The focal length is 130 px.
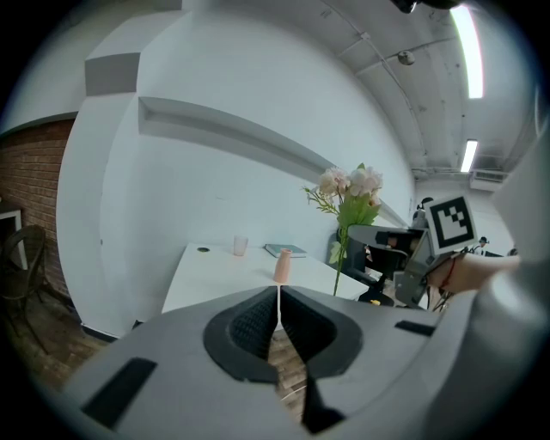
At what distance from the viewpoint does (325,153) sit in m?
0.873

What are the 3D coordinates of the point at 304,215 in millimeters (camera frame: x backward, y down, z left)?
(-1045, -39, -232)

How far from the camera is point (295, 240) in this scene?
1.030m

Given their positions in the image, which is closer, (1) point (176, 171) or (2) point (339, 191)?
(2) point (339, 191)

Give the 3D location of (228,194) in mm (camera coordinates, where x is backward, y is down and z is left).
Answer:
(-756, -155, 294)

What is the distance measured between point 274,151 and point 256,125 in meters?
0.251

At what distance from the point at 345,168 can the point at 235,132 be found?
3.003 feet

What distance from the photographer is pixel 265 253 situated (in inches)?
31.97

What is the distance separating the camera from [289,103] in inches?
27.11

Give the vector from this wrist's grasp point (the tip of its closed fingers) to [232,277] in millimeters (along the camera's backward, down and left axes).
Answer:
(-349, 166, 176)

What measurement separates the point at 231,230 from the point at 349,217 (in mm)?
713

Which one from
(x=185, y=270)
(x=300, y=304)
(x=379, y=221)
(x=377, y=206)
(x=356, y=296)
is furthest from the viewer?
(x=379, y=221)

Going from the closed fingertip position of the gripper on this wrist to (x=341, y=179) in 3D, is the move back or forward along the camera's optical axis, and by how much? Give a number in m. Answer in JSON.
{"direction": "forward", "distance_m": 0.124}

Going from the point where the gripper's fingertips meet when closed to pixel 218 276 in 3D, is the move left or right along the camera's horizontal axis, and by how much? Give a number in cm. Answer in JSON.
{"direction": "left", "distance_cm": 22.4}

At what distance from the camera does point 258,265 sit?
61.0cm

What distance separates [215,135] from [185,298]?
0.839 metres

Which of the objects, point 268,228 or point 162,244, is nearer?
point 162,244

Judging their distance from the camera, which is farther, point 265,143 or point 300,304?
point 265,143

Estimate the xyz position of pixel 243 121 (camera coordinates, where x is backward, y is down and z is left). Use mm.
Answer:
(-611, -551, 182)

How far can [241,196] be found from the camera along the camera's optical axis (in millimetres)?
796

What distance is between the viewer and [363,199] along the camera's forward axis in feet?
0.652

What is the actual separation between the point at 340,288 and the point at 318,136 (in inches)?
38.44

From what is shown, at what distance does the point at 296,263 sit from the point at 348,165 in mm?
957

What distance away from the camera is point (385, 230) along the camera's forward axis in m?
0.146

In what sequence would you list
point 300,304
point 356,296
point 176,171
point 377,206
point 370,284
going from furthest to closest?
point 370,284 > point 176,171 > point 356,296 > point 377,206 > point 300,304

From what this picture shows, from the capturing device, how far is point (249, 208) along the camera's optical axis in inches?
32.61

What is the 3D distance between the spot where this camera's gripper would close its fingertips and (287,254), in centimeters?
39.6
